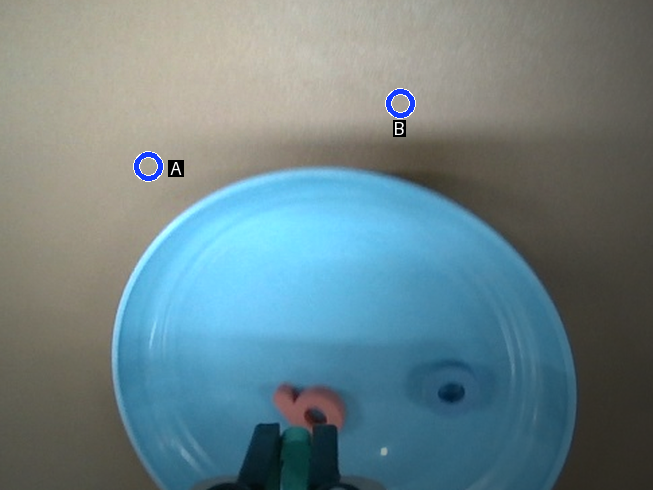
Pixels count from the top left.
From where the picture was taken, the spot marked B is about 0.206 m away.
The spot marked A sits 0.230 m from the camera.
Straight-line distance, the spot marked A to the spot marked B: 0.112 m.
